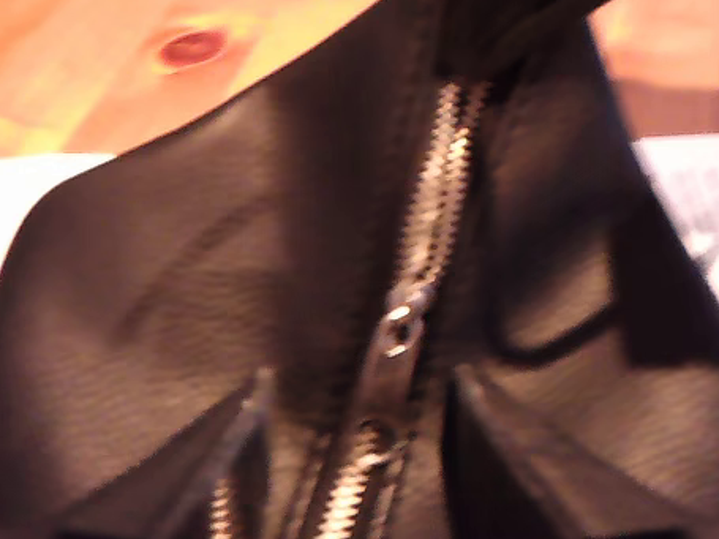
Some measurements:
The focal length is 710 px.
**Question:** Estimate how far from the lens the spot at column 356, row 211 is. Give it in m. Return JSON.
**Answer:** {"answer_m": 0.131}

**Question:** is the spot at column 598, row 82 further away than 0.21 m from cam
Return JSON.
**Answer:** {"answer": false}

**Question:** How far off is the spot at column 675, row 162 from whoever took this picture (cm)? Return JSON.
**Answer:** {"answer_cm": 27.3}

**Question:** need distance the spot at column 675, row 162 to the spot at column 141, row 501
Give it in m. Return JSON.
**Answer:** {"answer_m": 0.246}

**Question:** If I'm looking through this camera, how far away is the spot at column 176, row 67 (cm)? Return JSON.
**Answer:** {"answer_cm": 30.0}

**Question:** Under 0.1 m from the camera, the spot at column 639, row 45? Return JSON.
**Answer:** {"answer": false}

